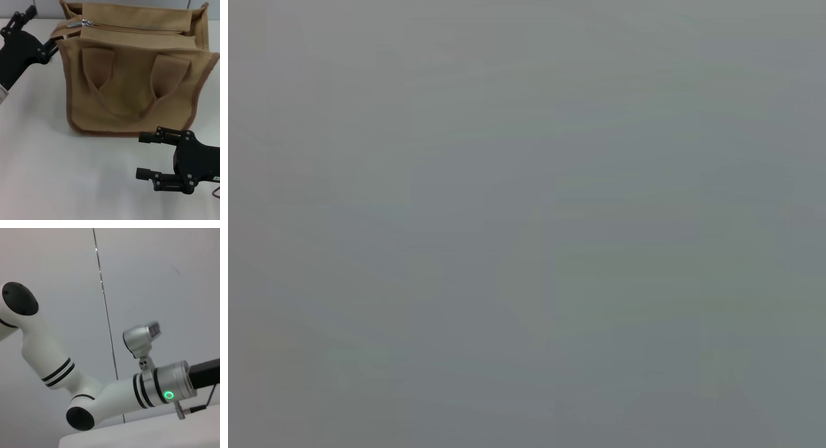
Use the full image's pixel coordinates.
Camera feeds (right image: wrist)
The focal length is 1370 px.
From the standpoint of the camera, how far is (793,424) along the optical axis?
0.47 m

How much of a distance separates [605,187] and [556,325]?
52mm

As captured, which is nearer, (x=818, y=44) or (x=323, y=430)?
(x=323, y=430)

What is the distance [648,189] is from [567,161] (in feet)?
0.11

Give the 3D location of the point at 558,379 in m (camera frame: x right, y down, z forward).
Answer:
(0.010, 0.049, 0.429)

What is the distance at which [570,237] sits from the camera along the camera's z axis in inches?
17.31

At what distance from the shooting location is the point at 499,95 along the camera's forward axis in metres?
0.44

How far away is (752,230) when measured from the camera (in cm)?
48.4

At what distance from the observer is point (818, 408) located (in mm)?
481

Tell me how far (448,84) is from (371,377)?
0.313ft

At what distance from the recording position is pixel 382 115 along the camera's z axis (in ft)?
1.36

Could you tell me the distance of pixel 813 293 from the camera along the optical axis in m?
0.49

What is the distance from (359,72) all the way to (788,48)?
180 mm

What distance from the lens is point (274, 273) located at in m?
0.39

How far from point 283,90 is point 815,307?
0.681ft

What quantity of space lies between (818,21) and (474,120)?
0.549 feet

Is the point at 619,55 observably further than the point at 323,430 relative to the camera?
Yes

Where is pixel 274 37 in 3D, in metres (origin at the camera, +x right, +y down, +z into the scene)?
(-0.073, -0.054, 0.405)

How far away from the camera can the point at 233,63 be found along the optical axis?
39.8 cm

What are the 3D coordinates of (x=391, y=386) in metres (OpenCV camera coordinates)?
(-0.040, 0.048, 0.401)
